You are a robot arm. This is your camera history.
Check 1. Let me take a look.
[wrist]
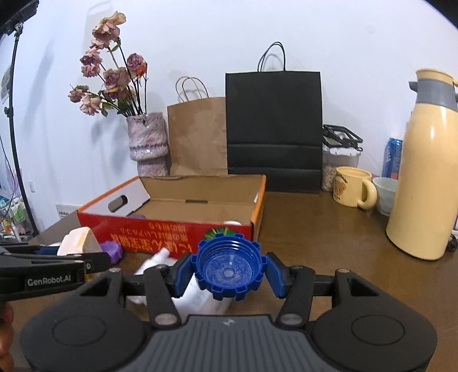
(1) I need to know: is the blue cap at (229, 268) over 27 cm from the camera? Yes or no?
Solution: no
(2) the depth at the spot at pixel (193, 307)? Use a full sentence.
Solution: The z-distance from the camera to the spot at pixel (193, 307) is 17.7 cm.
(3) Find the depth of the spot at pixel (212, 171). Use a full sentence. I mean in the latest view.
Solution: From where the picture was taken, the spot at pixel (212, 171) is about 62.5 cm away.
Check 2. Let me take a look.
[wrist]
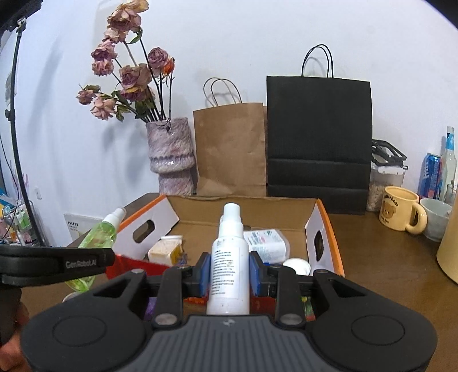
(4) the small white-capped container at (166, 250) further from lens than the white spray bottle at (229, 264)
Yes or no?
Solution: yes
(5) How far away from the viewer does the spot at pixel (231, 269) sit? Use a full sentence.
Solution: The range from the camera to the spot at pixel (231, 269) is 12.4 cm.
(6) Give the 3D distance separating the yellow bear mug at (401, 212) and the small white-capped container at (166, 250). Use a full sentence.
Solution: The segment joining the yellow bear mug at (401, 212) and the small white-capped container at (166, 250) has a length of 47.3 cm.
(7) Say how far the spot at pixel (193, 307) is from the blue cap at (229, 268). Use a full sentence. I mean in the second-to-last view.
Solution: The Euclidean distance from the spot at pixel (193, 307) to the blue cap at (229, 268) measures 7.2 cm.
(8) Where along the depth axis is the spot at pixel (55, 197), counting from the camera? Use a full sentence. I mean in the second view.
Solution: By my estimate, the spot at pixel (55, 197) is 100.0 cm from the camera.
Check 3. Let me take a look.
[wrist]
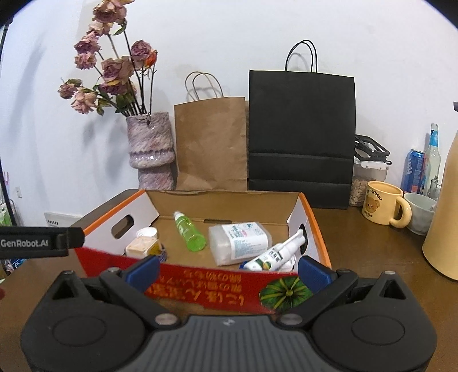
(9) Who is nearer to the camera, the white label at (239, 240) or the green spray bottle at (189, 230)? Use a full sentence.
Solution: In the depth comparison of the white label at (239, 240) and the green spray bottle at (189, 230), the closer one is the white label.
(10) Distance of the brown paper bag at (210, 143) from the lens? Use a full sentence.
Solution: In camera coordinates, the brown paper bag at (210, 143) has a depth of 53.2 cm.
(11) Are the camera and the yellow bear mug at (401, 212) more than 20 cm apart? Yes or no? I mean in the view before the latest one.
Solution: yes
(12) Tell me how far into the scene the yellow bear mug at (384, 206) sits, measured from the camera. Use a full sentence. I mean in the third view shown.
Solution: The range from the camera to the yellow bear mug at (384, 206) is 37.7 cm.
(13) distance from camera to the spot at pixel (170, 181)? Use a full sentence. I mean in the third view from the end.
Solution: From the lens, the spot at pixel (170, 181) is about 51.1 cm away.
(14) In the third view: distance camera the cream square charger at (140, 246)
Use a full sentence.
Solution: Relative to the camera, the cream square charger at (140, 246) sits at a depth of 29.3 cm.
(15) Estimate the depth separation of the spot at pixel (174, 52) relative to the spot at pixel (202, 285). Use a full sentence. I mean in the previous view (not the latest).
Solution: The difference in camera distance, the spot at pixel (174, 52) minus the spot at pixel (202, 285), is 43.3 cm.
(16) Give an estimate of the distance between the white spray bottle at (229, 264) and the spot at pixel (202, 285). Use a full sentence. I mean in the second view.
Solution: The white spray bottle at (229, 264) and the spot at pixel (202, 285) sit about 3.3 cm from each other.
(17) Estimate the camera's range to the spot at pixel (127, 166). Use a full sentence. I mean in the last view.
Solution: The camera sees the spot at pixel (127, 166) at a depth of 68.4 cm.
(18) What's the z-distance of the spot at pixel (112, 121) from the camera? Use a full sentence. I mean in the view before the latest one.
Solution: The distance between the lens and the spot at pixel (112, 121) is 68.8 cm.
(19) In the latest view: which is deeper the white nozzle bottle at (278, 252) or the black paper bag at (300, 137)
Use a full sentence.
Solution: From the camera's viewpoint, the farther of the white nozzle bottle at (278, 252) and the black paper bag at (300, 137) is the black paper bag.
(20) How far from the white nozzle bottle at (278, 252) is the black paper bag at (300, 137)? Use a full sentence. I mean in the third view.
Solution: The estimated distance from the white nozzle bottle at (278, 252) to the black paper bag at (300, 137) is 29.9 cm.
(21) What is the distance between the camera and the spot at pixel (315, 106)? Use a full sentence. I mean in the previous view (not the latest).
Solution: Relative to the camera, the spot at pixel (315, 106) sits at a depth of 41.1 cm.
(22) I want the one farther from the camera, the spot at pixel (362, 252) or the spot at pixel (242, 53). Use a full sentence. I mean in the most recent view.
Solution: Depth comparison of the spot at pixel (362, 252) and the spot at pixel (242, 53): the farther is the spot at pixel (242, 53).
